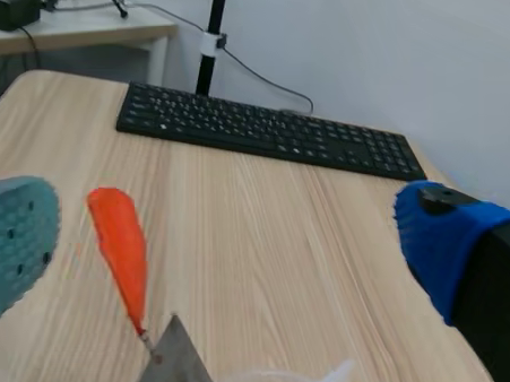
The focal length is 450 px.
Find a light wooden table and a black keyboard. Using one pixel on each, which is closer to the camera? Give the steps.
Light wooden table: pixel (273, 255), depth ≈ 41.5 cm
Black keyboard: pixel (261, 132), depth ≈ 59.2 cm
Compare the depths: 41.5 < 59.2
Closer: light wooden table
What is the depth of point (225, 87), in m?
0.93
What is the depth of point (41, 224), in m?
0.10
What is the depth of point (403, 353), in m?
0.36
